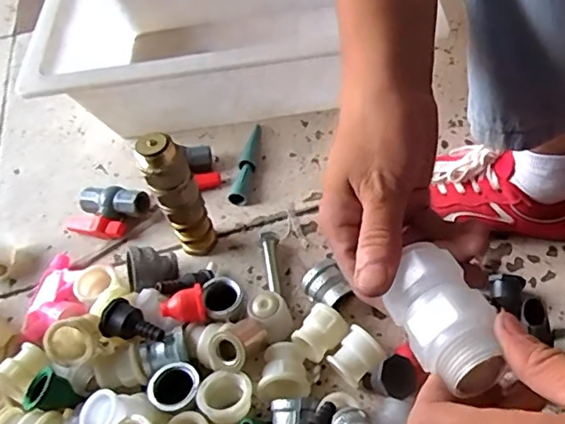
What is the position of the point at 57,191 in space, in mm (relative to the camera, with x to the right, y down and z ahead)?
(-259, -23, 692)

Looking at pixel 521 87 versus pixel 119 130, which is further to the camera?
pixel 119 130

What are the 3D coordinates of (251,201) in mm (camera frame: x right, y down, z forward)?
(-31, -11, 630)

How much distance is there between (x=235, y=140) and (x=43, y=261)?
25.1cm

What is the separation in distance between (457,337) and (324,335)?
0.835 feet

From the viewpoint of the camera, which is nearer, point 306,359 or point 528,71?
point 528,71

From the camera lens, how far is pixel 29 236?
647 mm

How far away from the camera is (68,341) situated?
499mm

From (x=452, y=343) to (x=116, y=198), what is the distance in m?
0.463

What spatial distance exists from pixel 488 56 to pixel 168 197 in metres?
0.302

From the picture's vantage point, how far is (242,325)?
0.491 m

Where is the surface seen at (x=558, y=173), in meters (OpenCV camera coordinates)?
(0.234, -0.032, 0.450)

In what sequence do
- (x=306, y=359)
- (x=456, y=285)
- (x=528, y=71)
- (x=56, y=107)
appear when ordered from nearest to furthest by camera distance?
(x=456, y=285) → (x=528, y=71) → (x=306, y=359) → (x=56, y=107)

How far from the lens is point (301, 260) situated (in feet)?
1.869

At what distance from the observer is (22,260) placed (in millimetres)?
625

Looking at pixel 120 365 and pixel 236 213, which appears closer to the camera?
pixel 120 365

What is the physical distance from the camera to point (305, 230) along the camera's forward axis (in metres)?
0.593

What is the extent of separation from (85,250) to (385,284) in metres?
0.447

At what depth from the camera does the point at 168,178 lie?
0.500 m

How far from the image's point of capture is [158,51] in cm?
83.0

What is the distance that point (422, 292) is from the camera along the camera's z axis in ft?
0.820

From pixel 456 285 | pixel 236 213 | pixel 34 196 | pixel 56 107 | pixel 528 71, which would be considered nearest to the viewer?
pixel 456 285

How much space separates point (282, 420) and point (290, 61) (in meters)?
0.362
